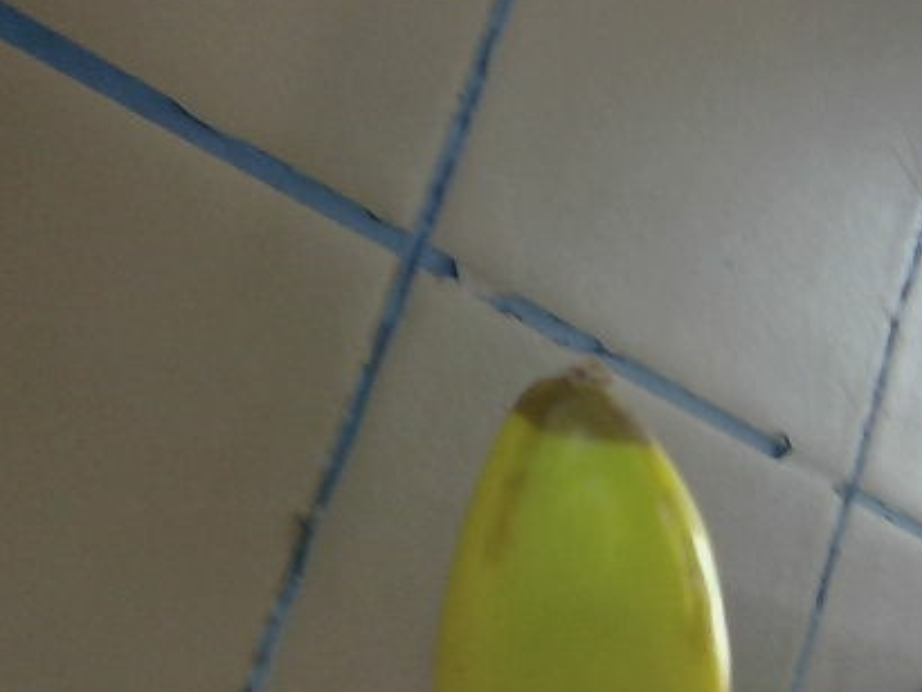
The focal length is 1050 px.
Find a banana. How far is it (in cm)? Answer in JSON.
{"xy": [583, 648], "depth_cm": 10.8}
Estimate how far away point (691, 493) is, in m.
0.560
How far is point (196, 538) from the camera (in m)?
0.366
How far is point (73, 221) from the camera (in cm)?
32.7
